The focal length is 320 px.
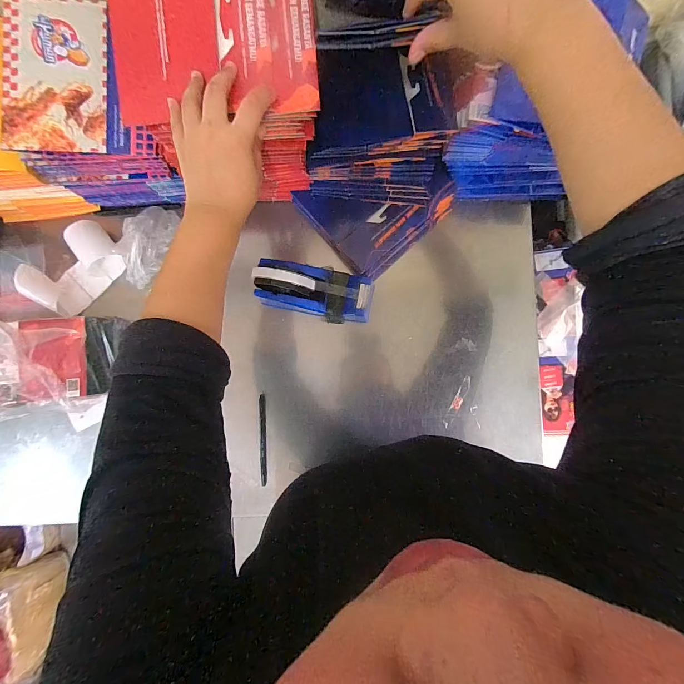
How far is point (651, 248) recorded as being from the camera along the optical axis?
22.6cm

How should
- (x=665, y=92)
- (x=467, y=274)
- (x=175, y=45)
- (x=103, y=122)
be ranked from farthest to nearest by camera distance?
1. (x=467, y=274)
2. (x=665, y=92)
3. (x=103, y=122)
4. (x=175, y=45)

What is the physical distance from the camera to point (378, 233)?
44.1 centimetres

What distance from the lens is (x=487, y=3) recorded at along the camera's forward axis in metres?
0.240

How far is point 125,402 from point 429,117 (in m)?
0.450

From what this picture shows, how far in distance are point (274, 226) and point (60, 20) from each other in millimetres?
390

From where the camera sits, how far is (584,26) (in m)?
0.223

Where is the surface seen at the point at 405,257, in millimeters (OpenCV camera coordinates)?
(172, -227, 866)

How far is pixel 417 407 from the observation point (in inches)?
19.07

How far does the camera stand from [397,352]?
3.101 ft

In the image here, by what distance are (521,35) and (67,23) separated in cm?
47.0

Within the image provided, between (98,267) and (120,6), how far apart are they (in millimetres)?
316

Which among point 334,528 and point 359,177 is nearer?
point 334,528

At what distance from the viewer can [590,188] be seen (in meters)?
0.252

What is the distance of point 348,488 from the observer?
13.91 inches

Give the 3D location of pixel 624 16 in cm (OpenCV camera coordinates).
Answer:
(30.9, -35.6, 35.2)

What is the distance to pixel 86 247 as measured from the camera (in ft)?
1.549

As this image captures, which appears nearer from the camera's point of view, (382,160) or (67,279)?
(382,160)

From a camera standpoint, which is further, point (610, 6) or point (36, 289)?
point (36, 289)

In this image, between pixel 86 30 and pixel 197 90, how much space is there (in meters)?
0.193

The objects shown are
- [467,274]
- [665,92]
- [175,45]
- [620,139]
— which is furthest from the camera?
[467,274]

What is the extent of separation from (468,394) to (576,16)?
0.395 metres

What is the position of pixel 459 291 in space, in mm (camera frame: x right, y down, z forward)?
(250, -107, 686)
